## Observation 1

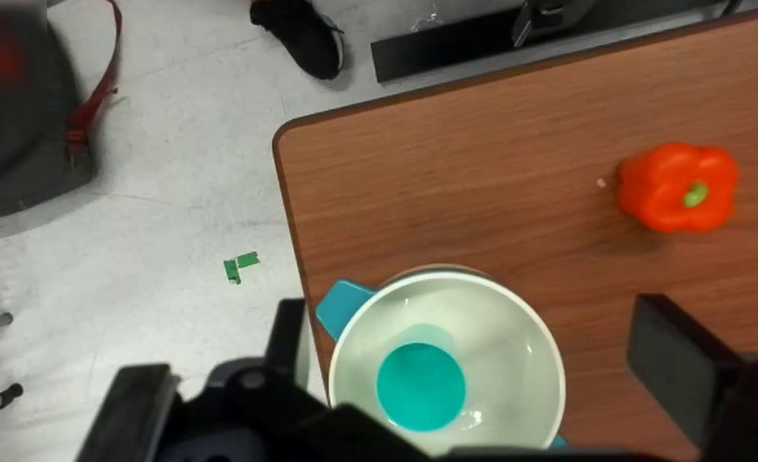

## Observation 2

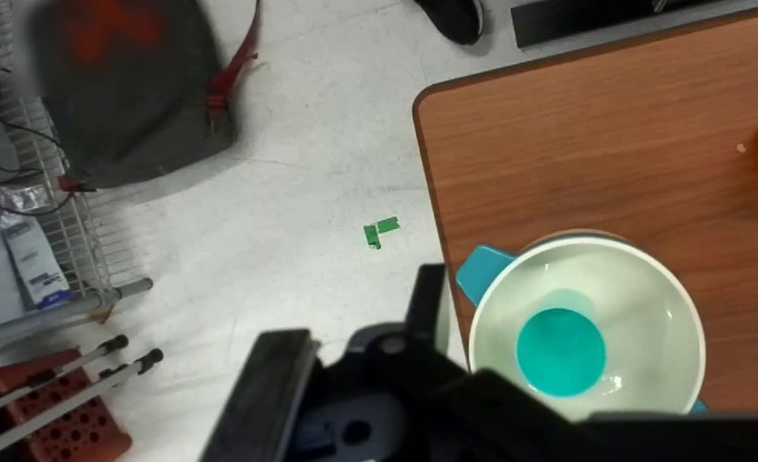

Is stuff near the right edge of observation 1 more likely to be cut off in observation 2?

Yes

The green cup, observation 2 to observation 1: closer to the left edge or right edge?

Left edge

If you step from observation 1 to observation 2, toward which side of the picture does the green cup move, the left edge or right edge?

Right edge

